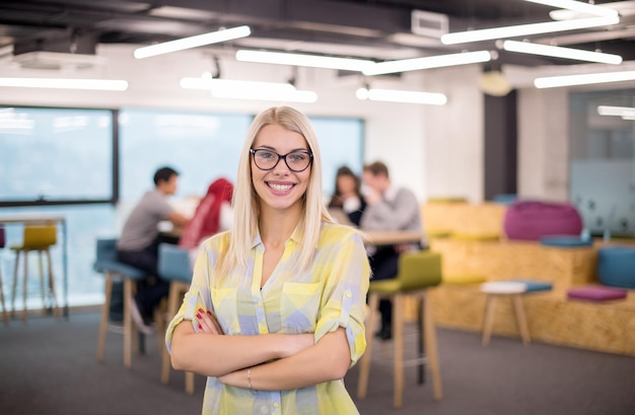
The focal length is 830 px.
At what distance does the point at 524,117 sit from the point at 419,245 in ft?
18.8

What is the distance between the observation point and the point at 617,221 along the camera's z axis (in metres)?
10.5

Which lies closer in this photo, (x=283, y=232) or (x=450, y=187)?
(x=283, y=232)

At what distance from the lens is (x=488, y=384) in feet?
18.7

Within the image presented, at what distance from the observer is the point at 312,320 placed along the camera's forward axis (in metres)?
1.82

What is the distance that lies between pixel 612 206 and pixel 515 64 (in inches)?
89.9

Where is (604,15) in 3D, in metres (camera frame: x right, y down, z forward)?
(1.95, -1.31, 5.63)

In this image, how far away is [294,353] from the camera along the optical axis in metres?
1.76

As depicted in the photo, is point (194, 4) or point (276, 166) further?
point (194, 4)

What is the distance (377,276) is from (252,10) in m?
2.89

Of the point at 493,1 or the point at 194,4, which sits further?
the point at 493,1

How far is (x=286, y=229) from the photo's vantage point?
1906mm

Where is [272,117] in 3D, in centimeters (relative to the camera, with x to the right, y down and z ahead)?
(-10, -20, 185)

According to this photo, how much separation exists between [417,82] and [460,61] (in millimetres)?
5193

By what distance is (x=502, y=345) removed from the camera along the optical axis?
7.01 metres

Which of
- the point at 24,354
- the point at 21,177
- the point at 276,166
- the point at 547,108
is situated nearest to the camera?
the point at 276,166

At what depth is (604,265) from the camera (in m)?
7.45

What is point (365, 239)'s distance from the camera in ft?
6.65

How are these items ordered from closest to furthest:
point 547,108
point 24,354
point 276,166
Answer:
point 276,166
point 24,354
point 547,108

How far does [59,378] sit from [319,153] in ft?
15.1

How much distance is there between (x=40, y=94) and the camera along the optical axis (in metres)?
8.88

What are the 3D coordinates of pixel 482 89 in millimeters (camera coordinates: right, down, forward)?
(2300, -1642, 11539)

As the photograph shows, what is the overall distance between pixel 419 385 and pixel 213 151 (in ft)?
18.9
